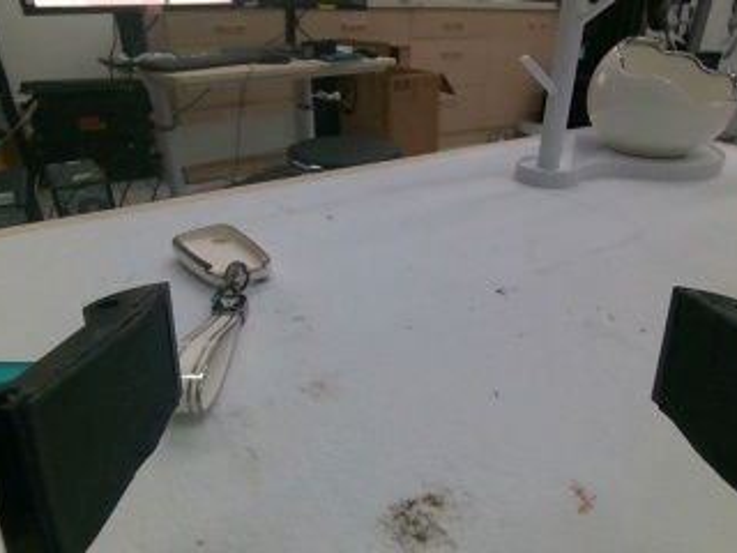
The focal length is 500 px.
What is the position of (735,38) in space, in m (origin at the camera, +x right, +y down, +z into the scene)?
(2.566, -1.668, 3.477)

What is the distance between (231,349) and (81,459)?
0.175m

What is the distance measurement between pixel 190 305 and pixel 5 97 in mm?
2409

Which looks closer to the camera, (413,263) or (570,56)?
(413,263)

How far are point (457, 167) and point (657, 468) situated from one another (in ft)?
1.252

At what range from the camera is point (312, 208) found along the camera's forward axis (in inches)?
15.94

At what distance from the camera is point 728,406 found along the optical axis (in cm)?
7.8

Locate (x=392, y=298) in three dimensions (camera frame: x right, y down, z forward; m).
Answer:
(0.013, 0.012, 0.280)

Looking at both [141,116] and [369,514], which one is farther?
[141,116]

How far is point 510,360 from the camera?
231 mm

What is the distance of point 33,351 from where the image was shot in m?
0.236

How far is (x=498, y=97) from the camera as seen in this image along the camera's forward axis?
9.891ft

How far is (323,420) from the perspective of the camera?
19.6cm

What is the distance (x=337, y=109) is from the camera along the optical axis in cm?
228.1

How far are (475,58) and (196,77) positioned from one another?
77.43 inches

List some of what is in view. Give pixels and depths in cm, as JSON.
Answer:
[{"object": "fob", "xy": [219, 254], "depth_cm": 30.5}]

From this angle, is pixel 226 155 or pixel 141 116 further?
pixel 141 116

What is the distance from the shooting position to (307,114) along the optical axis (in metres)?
2.006
